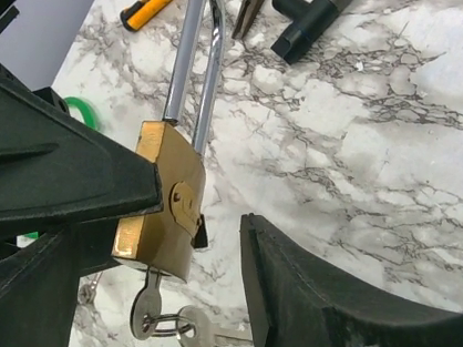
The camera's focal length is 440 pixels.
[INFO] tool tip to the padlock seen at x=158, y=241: 1.5 centimetres
